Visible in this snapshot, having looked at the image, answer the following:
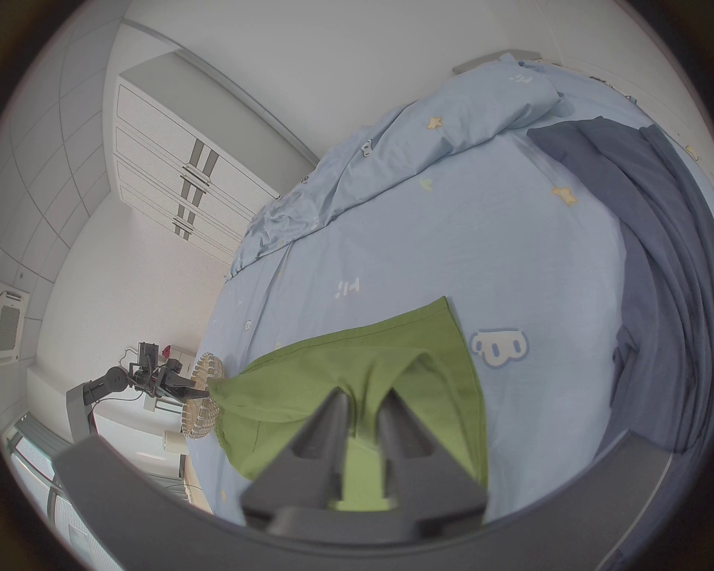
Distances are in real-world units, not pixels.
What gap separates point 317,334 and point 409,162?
14.60 inches

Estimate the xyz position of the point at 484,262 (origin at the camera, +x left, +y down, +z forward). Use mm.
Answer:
(-142, -27, 188)

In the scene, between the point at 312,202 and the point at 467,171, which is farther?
the point at 312,202

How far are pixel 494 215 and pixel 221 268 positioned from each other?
2.87 metres

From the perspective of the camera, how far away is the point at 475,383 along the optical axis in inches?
5.52

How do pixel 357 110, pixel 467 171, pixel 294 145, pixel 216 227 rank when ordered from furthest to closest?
pixel 216 227
pixel 294 145
pixel 357 110
pixel 467 171

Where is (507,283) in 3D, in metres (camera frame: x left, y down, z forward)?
(-0.151, -0.003, 0.163)

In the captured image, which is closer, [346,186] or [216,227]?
[346,186]

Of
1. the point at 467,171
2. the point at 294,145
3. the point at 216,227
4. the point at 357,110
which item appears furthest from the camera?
the point at 216,227

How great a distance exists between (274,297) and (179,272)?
109.01 inches

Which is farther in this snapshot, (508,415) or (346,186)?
(346,186)

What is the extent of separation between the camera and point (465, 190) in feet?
0.81

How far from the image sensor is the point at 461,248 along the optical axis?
0.21 meters

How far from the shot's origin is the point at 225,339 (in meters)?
0.64

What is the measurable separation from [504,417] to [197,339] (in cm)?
386.4

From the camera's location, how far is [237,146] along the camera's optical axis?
2.967 ft

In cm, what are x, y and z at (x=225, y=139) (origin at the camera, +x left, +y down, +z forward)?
(78.8, -88.1, 84.2)

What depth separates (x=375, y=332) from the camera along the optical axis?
239 millimetres

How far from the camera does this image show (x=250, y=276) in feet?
2.53

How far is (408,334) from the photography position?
0.674ft

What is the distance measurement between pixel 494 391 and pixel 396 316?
13.3cm

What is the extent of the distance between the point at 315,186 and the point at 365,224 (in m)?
0.29

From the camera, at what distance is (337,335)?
0.912 ft
